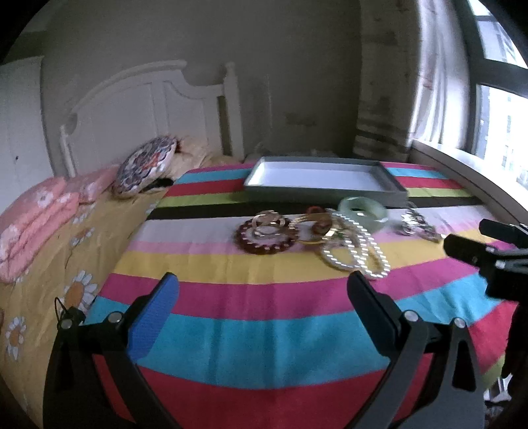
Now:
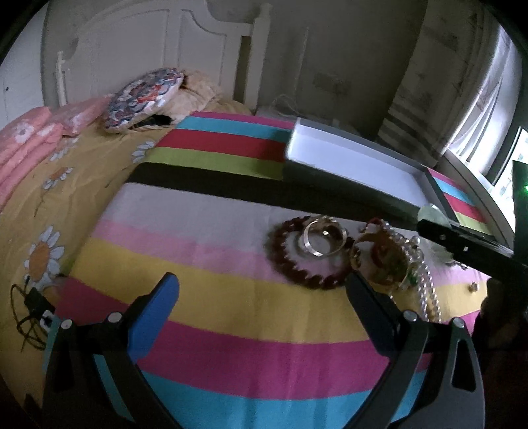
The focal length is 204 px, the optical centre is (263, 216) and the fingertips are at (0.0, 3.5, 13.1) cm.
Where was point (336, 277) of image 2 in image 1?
[278, 244]
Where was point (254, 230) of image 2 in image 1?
[226, 231]
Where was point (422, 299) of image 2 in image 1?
[359, 249]
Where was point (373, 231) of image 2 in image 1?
[311, 215]
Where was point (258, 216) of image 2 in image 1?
[229, 223]
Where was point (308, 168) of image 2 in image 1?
[263, 187]
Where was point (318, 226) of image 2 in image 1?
[268, 219]
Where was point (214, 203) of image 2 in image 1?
[201, 221]
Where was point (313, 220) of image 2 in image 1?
[260, 215]
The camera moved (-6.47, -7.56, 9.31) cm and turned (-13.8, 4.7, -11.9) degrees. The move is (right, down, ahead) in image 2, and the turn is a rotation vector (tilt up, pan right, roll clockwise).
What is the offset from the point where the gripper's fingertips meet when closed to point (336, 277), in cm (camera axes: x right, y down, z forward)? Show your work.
In image 1: (278, 244)
Lens distortion: small
With the camera's turn undone = (278, 244) rotated by (13.8, -4.7, 11.9) degrees = (260, 196)
Shift in y = 196 − 277 = -81 px
Pixels from centre = 196 − 216 = -20 px
Depth = (focal length × move down − pixels from centre × move ahead) / shift = (204 × (-7.56) − (-20) × 9.31) / (-81) = (-1542.24 − (-186.2)) / (-81) = -1356.04 / (-81) = 16.7 cm
Right of the camera ≈ 6.5 cm
Down from the camera ≈ 5.4 cm
Offset = (right, down, depth) − fingertips = (6.5, 5.4, 16.7) − (0.0, 3.5, 13.1) = (6.5, 1.9, 3.6) cm
Between the fingers? no
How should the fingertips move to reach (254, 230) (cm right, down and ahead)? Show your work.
In image 1: (226, 231)
Lens distortion: small
With the camera's turn undone = (226, 231) rotated by (13.8, -4.7, 11.9) degrees = (211, 172)
Shift in y = 172 − 230 = -58 px
Pixels from centre = 172 − 216 = -44 px
Depth = (focal length × move down − pixels from centre × move ahead) / shift = (204 × (-7.56) − (-44) × 9.31) / (-58) = (-1542.24 − (-409.64)) / (-58) = -1132.6 / (-58) = 19.5 cm
Right of the camera = (x − centre x) × depth / focal length = (254 − 263) × 19.5 / 204 = -0.9 cm
Down from the camera = (y − centre y) × depth / focal length = (230 − 216) × 19.5 / 204 = 1.3 cm
Offset = (right, down, depth) − fingertips = (-0.9, 1.3, 19.5) − (0.0, 3.5, 13.1) = (-0.9, -2.2, 6.4) cm
Between the fingers? no
